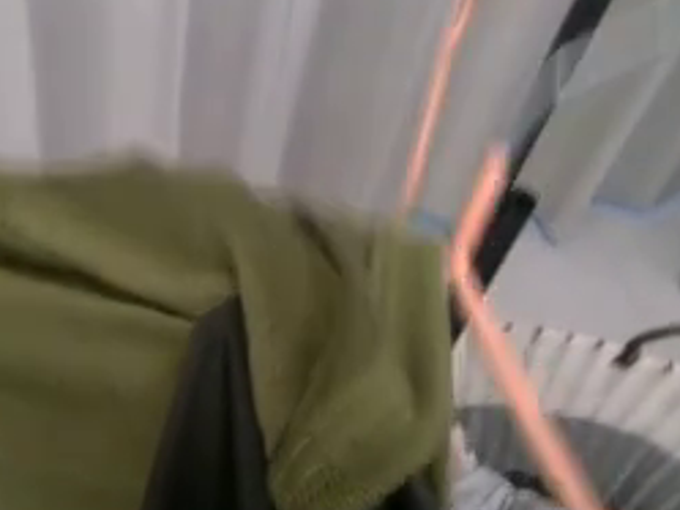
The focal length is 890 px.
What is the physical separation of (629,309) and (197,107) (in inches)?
36.47

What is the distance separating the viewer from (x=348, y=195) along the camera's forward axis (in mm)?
1620

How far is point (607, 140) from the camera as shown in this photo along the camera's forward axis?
5.454 feet

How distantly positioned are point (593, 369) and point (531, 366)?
68 mm

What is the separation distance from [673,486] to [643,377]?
7.64 inches

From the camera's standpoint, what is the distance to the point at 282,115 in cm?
136.6

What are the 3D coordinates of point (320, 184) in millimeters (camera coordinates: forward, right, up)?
(1605, -38, 122)

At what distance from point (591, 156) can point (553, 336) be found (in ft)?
2.36

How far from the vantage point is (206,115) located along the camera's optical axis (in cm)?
135.0

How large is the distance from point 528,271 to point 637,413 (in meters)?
0.68

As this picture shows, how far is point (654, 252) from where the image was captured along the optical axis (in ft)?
6.21

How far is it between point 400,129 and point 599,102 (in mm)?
340

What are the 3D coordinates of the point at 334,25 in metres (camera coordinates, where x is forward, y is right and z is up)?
(1.320, -0.013, 0.324)

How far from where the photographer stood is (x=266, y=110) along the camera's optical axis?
1370 mm

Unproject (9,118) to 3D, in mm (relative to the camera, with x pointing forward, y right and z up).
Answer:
(1257, -481, 202)

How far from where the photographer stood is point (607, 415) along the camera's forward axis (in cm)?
113.3

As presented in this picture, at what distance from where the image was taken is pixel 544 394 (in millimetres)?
1123

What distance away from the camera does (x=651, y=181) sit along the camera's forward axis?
6.192 feet
